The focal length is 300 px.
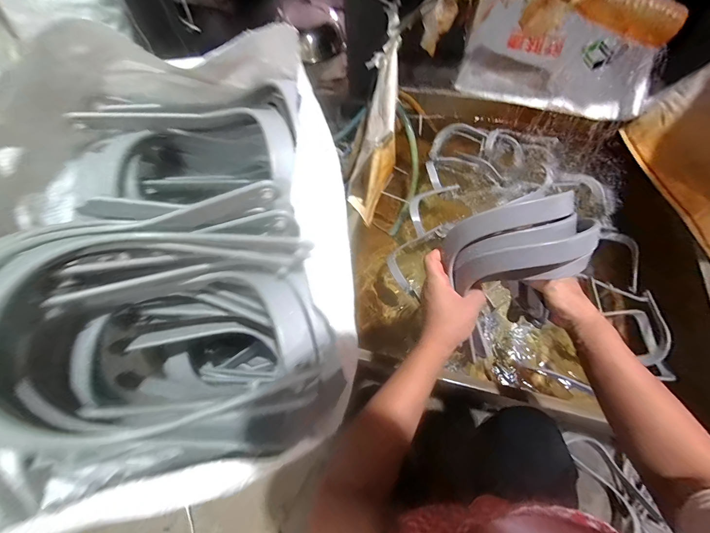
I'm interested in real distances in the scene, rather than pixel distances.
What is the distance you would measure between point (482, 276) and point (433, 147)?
0.790 m

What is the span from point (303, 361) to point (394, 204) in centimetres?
88.6

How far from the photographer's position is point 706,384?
0.608 meters

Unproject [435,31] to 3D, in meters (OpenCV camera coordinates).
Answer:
(0.192, -0.557, 0.716)

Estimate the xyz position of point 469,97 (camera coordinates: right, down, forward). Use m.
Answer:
(0.376, -0.559, 0.995)

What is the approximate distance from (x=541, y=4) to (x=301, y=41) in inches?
38.09

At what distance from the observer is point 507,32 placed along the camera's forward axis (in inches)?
36.43

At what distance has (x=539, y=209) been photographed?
303mm

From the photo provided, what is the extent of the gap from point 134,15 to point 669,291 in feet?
5.281

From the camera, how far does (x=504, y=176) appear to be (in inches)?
36.33

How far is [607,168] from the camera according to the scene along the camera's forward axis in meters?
0.897

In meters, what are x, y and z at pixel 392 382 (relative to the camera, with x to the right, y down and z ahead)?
(0.042, 0.131, 0.342)

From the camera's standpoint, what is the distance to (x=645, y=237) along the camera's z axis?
75.8cm

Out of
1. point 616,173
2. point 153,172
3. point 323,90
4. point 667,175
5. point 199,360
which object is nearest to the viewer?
point 153,172

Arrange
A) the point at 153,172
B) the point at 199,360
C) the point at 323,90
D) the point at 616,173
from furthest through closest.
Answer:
1. the point at 323,90
2. the point at 616,173
3. the point at 199,360
4. the point at 153,172

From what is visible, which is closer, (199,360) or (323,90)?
(199,360)

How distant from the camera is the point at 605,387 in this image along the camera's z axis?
378 mm

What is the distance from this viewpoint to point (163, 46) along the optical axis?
0.981 metres

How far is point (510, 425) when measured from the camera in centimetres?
46.7

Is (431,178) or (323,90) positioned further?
(323,90)

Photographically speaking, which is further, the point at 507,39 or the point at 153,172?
the point at 507,39

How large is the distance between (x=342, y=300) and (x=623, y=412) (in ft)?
1.251

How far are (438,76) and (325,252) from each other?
108.2 cm
